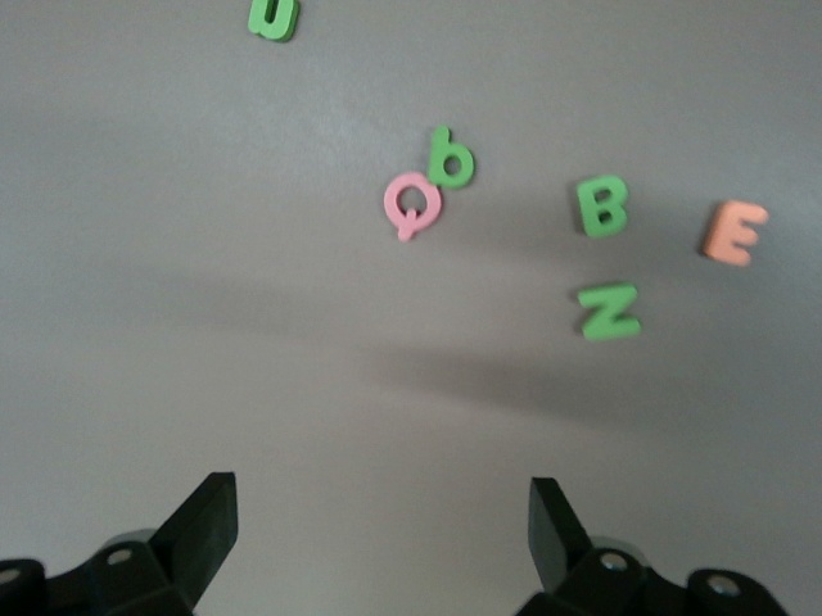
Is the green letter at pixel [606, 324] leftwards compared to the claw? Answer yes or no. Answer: No
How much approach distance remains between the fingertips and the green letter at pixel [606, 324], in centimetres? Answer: 13.0 centimetres
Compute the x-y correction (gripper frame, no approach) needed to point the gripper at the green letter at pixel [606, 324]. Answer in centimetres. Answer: 12.2 centimetres to the right / 4.5 centimetres up
